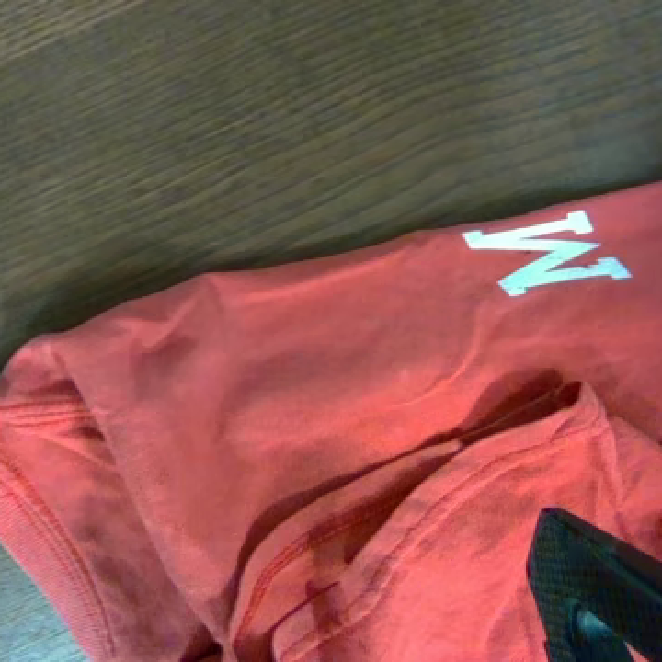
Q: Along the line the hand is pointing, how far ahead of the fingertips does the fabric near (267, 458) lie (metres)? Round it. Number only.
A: 0.10
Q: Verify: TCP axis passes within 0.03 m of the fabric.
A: no
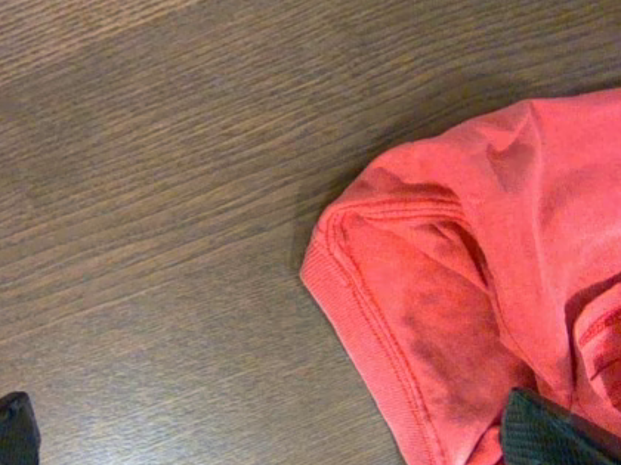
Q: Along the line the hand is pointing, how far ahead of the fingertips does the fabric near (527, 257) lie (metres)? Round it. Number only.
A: 0.10
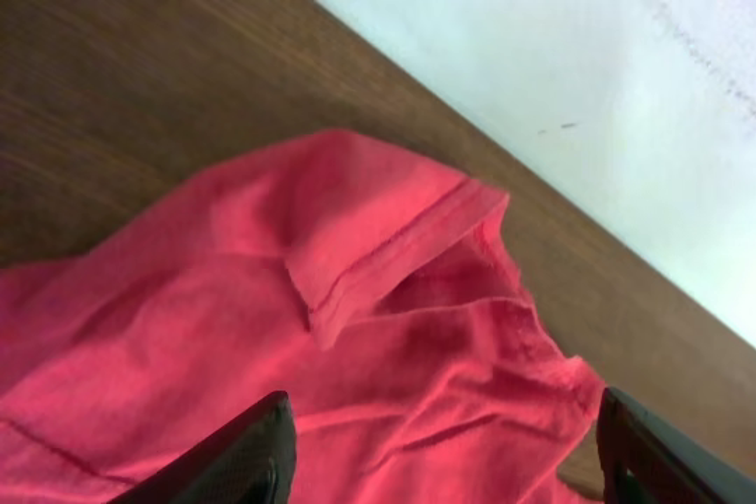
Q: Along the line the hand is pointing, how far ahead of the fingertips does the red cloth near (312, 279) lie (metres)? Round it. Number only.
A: 0.04
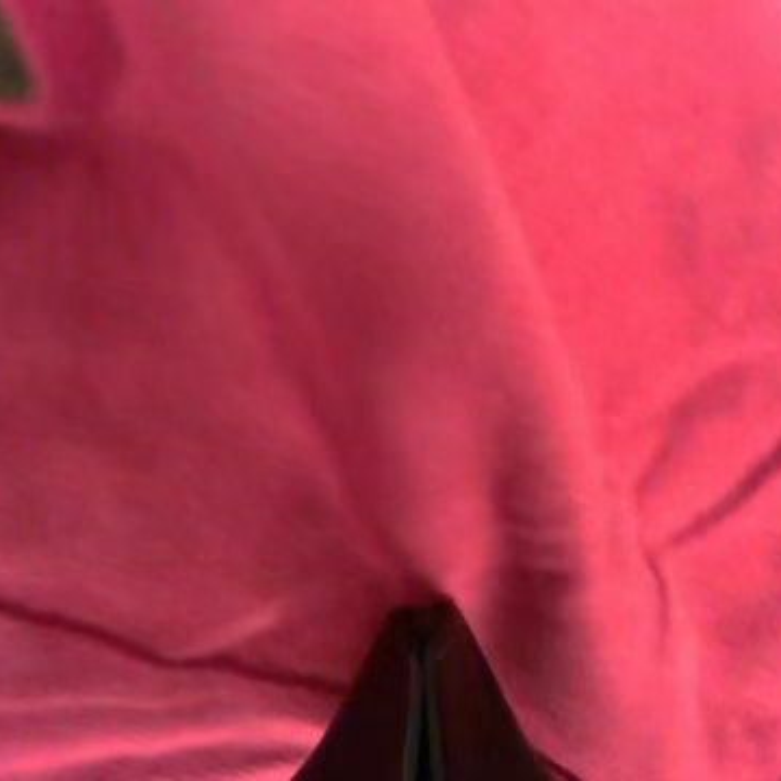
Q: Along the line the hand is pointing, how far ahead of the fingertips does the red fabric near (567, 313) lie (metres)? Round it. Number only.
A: 0.03
